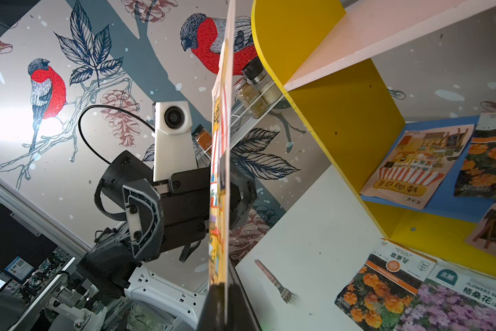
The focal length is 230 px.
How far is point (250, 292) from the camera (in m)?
0.679
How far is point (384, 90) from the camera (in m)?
0.475
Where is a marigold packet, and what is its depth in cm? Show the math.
Pixel: (378, 293)
Endpoints: (357, 324), (407, 249)
Size in the image = √((407 - 357)² + (324 - 249)²) = 90 px
Physical size ≈ 17.3 cm
Distance from the camera = focal length × physical size / size in the image = 230 × 17.3 / 90 = 44.2 cm
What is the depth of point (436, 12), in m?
0.195
